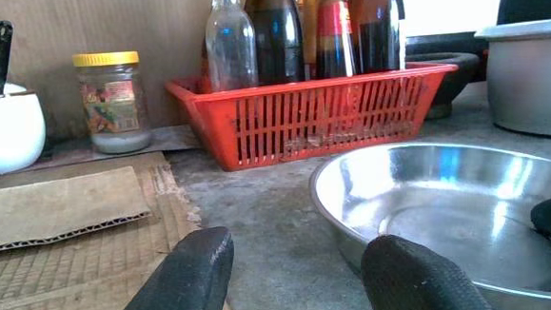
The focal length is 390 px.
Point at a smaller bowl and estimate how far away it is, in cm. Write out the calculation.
Pixel: (4, 125)
Edge pixels: (5, 95), (5, 172)
Apparent size = 172 - 95 = 77 px
Real size ≈ 8.7 cm
Distance from the camera = focal length × real size / apparent size = 390 × 8.7 / 77 = 44.1 cm
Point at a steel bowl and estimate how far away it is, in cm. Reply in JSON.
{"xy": [458, 200], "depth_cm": 27.9}
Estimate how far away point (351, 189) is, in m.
0.282
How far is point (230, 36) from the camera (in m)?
0.384
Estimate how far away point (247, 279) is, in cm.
22.6
